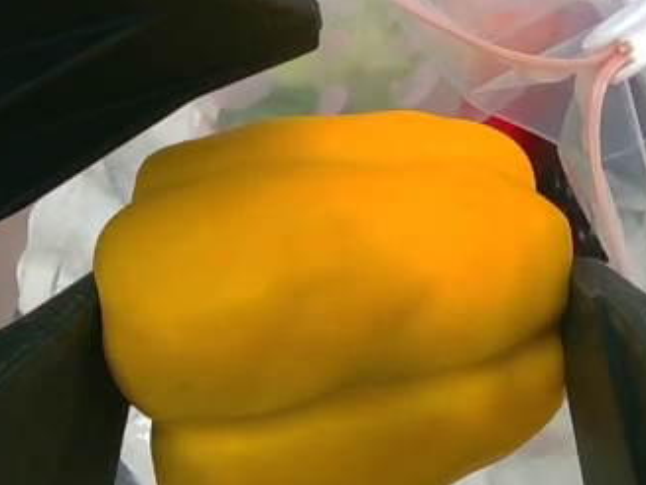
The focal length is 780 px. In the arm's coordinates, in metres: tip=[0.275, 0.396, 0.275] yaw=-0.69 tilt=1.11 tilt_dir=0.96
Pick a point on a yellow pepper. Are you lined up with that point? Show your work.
Yellow pepper: pixel (333, 294)
Where the gripper would land if lowered vertically: (363, 278)
Offset right in the image ≈ 0.004 m
Offset up in the image ≈ -0.006 m
Image right, in the arm's axes = (cos(yaw), sin(yaw)) = (cos(-0.69), sin(-0.69)) = (0.771, -0.637)
Image up, in the arm's axes = (-sin(yaw), cos(yaw)) = (0.637, 0.771)
Move = offset right × image right + offset up × image up = 0.004 × (0.771, -0.637) + (-0.006) × (0.637, 0.771) = (-0.001, -0.007) m
New position = tip + move = (0.275, 0.396) + (-0.001, -0.007) = (0.274, 0.389) m
Distance to move = √((-0.001)² + (-0.007)²) = 0.007 m
Lined up (within 0.02 m)? 0.007 < 0.02, so yes
